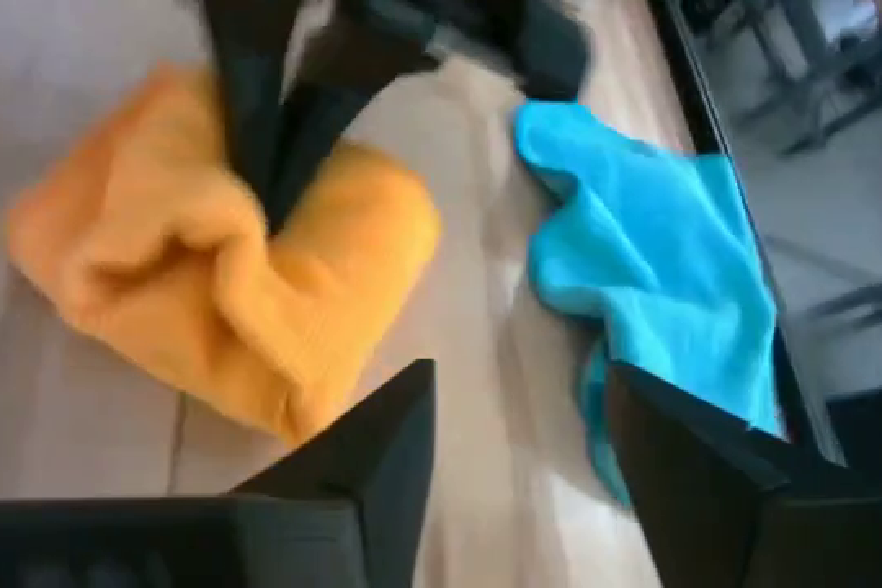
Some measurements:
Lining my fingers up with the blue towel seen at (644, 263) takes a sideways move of eight centimetres to the right.
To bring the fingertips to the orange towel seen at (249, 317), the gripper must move seven centimetres to the left, zero centimetres up and three centimetres forward.
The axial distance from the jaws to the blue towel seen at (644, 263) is twenty centimetres.
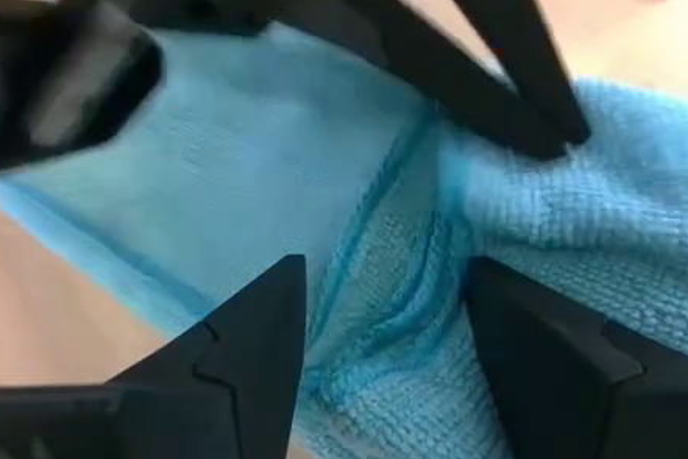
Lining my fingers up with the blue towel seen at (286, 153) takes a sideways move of three centimetres to the left.
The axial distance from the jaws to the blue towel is four centimetres.
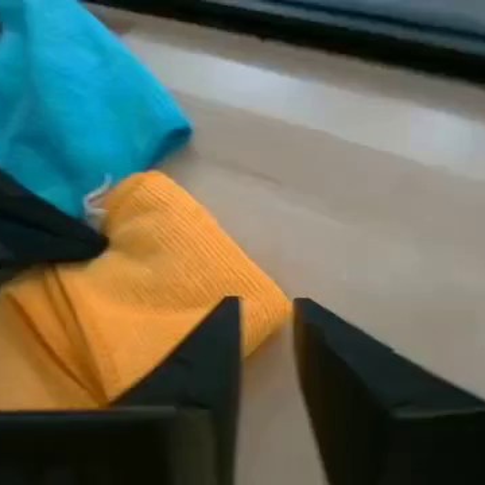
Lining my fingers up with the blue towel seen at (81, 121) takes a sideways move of nine centimetres to the left.
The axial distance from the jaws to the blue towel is fifteen centimetres.
